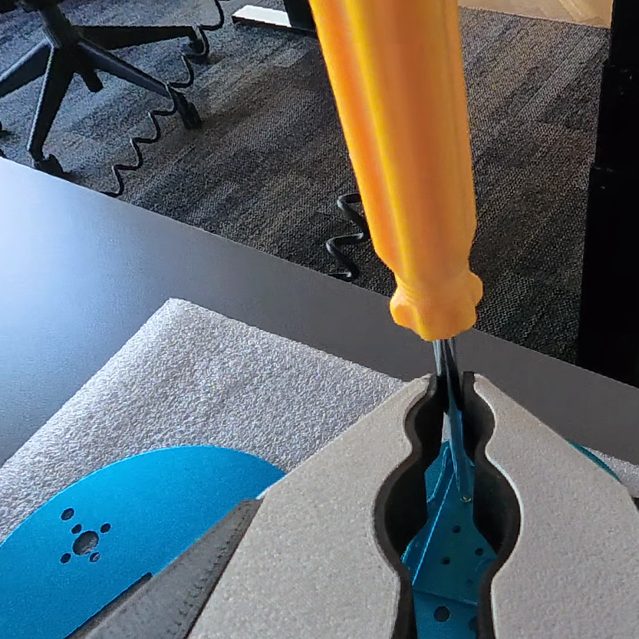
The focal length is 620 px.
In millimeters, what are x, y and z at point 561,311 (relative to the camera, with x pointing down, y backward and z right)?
(-18, -1132, 462)

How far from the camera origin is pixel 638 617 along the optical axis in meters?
0.06

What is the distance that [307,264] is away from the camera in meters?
1.42

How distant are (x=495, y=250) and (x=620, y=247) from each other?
0.68 m

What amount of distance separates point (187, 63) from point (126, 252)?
200.2 centimetres

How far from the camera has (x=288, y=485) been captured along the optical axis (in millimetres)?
99

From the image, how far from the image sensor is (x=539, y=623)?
66 mm

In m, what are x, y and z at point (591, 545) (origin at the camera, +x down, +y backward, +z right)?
(0.031, -0.076, 0.037)

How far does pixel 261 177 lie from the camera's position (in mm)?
1694

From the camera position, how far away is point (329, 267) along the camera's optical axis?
4.546ft

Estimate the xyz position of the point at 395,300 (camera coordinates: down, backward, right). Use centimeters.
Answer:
(-0.3, -11.5, 1.5)

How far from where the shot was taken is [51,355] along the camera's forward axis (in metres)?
0.29

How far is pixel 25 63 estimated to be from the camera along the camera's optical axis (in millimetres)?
2070

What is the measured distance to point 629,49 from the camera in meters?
0.50
